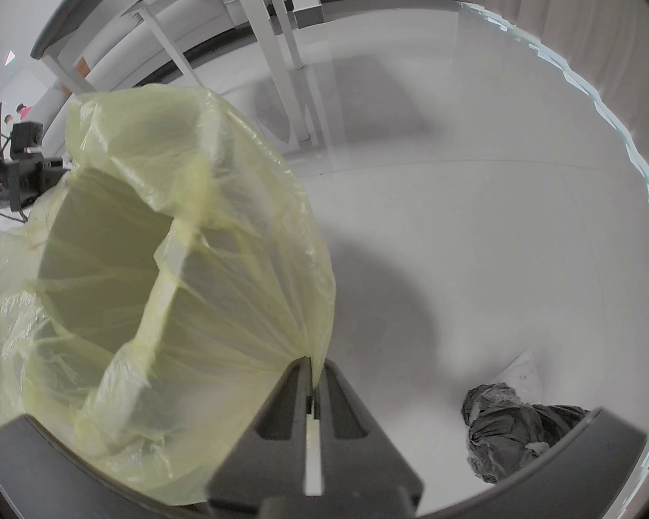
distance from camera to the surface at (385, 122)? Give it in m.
Roughly 0.352m from the viewpoint.
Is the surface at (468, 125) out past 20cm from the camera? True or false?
True
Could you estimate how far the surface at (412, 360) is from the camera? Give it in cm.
Estimated at 23.3cm.
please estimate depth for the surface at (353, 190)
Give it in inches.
About 12.5in from the camera.
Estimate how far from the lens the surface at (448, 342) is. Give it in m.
Maybe 0.230m.
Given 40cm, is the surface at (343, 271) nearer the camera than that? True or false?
True
